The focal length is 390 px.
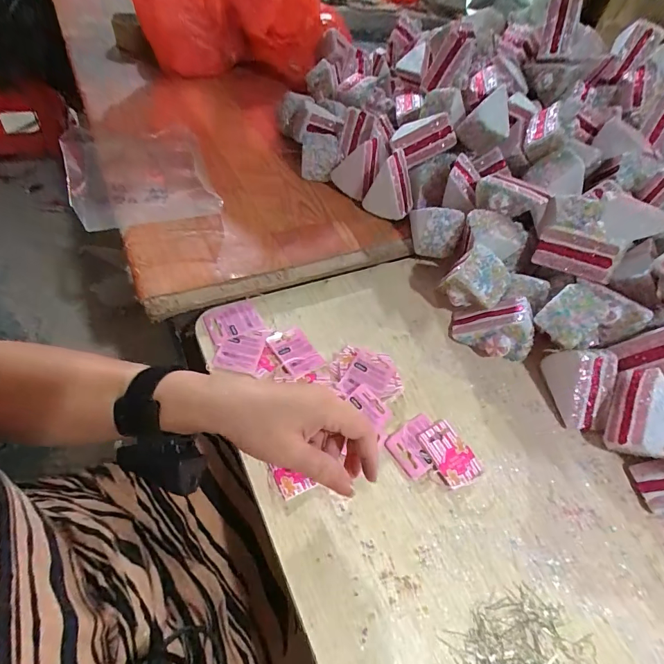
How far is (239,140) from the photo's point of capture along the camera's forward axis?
0.82 meters

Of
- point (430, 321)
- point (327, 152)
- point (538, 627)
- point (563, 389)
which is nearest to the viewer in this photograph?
point (538, 627)

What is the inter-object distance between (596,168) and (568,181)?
0.09m

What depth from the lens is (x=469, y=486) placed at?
1.240ft

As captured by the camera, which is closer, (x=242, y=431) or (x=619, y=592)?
(x=242, y=431)

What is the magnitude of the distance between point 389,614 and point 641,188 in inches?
24.65

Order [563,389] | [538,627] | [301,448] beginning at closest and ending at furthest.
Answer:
[301,448] → [538,627] → [563,389]

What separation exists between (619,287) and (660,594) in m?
0.32

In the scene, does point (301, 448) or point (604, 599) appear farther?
point (604, 599)

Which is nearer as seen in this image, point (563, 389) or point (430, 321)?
point (563, 389)

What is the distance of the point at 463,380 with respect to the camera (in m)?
0.45

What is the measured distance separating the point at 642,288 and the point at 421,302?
252 mm

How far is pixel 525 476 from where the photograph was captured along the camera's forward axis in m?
0.40

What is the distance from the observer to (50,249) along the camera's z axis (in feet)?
5.26

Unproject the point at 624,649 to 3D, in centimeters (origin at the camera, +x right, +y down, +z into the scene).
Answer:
(23.9, 26.0, 32.1)

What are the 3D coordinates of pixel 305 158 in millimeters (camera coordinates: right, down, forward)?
(-41, -269, 606)

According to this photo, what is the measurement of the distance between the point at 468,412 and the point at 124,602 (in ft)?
1.19

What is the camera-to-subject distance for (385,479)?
37.1 centimetres

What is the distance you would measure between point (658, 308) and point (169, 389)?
0.55 metres

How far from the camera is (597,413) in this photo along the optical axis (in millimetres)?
428

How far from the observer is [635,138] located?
1.799ft

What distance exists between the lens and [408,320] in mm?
495

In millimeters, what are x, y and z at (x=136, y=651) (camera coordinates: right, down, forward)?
(-157, 256, 314)
